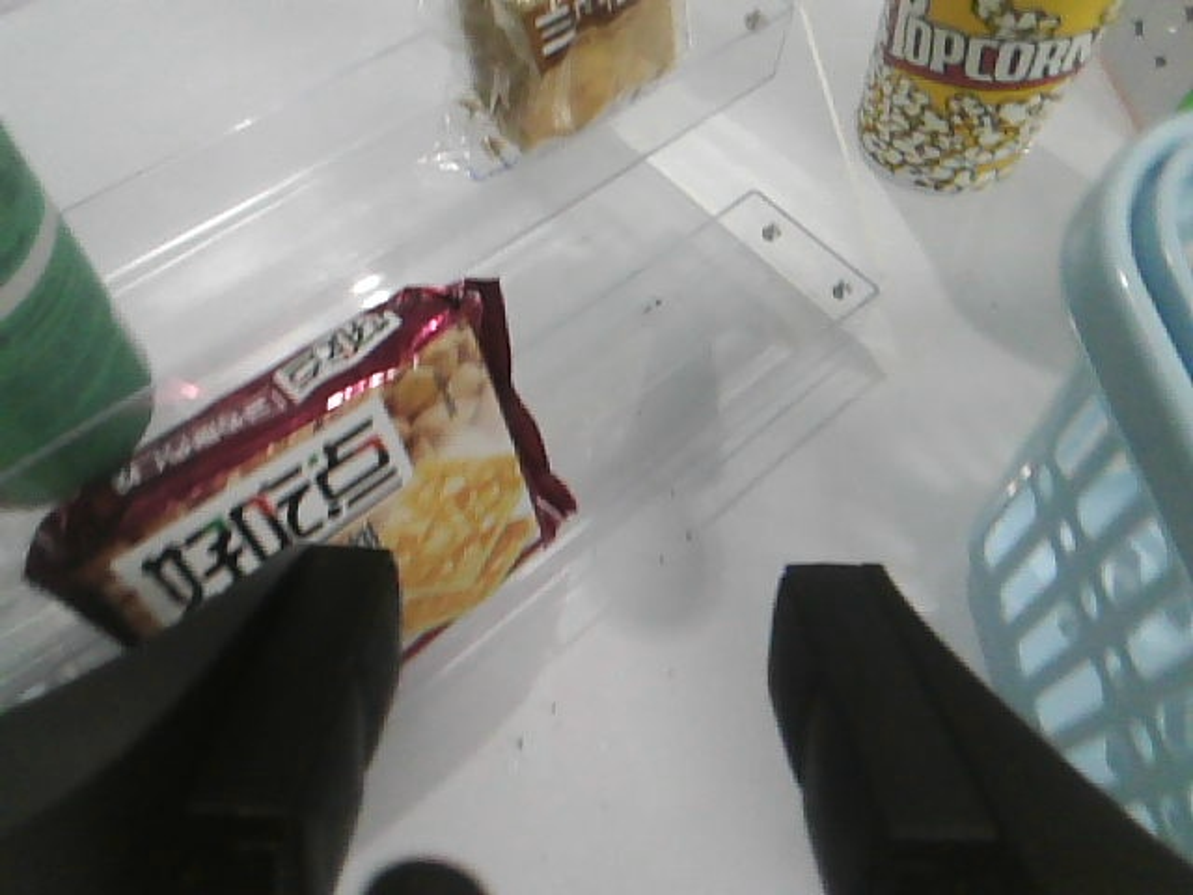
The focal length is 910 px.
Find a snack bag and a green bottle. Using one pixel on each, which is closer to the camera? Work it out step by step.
Snack bag: pixel (392, 437), depth ≈ 27.1 cm
Green bottle: pixel (77, 405), depth ≈ 24.4 cm
Depths: 24.4 < 27.1
Closer to the camera: green bottle
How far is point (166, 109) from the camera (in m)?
0.496
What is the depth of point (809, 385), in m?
0.417
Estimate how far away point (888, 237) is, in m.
0.465
